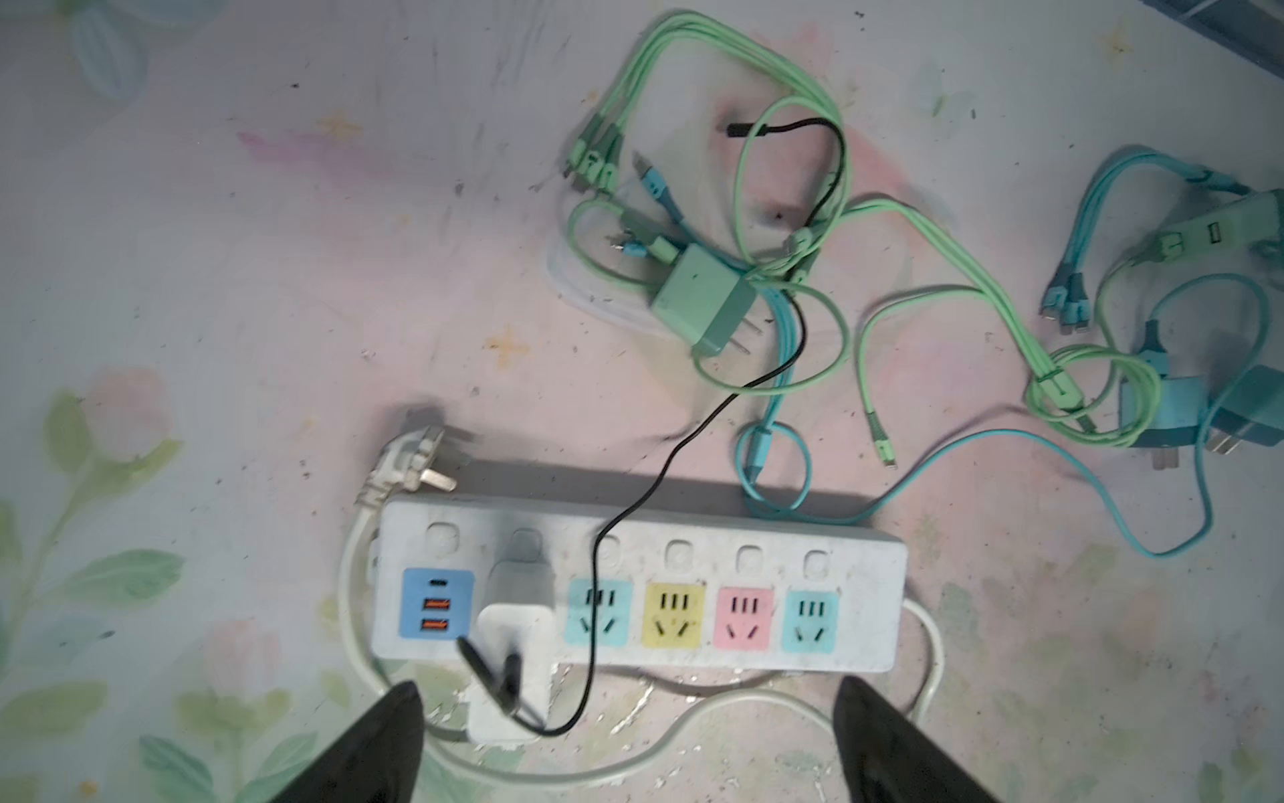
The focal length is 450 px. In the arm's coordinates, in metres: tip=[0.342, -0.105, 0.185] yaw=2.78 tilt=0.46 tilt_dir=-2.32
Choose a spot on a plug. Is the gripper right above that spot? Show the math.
Plug: pixel (706, 296)
Spot straight below the gripper: (568, 528)
Offset right in the image ≈ 0.074 m
Offset up in the image ≈ 0.117 m
Image right, in the arm's axes = (cos(yaw), sin(yaw)) = (cos(2.78), sin(2.78)) = (-0.935, 0.354)
Image up, in the arm's axes = (-sin(yaw), cos(yaw)) = (-0.354, -0.935)
Move = offset right × image right + offset up × image up = 0.074 × (-0.935, 0.354) + 0.117 × (-0.354, -0.935) = (-0.111, -0.083) m
New position = tip + move = (0.342, -0.105) + (-0.111, -0.083) = (0.231, -0.188) m
Distance to move = √((-0.111)² + (-0.083)²) = 0.139 m
Lined up (within 0.02 m)? 0.139 ≥ 0.02, so no
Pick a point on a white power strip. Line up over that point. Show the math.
White power strip: pixel (715, 589)
Spot straight below the gripper: (568, 528)
Offset right in the image ≈ 0.083 m
Offset up in the image ≈ -0.035 m
Image right, in the arm's axes = (cos(yaw), sin(yaw)) = (cos(2.78), sin(2.78)) = (-0.935, 0.354)
Image up, in the arm's axes = (-sin(yaw), cos(yaw)) = (-0.354, -0.935)
Move = offset right × image right + offset up × image up = 0.083 × (-0.935, 0.354) + (-0.035) × (-0.354, -0.935) = (-0.065, 0.062) m
New position = tip + move = (0.342, -0.105) + (-0.065, 0.062) = (0.277, -0.043) m
Distance to move = √((-0.065)² + 0.062²) = 0.090 m
Lined up before the move (within 0.02 m)? 0.090 ≥ 0.02, so no
